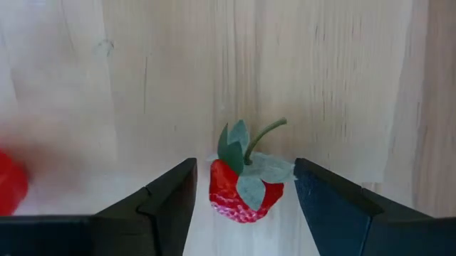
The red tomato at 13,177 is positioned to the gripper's left.
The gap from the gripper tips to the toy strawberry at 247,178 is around 0.015 m.
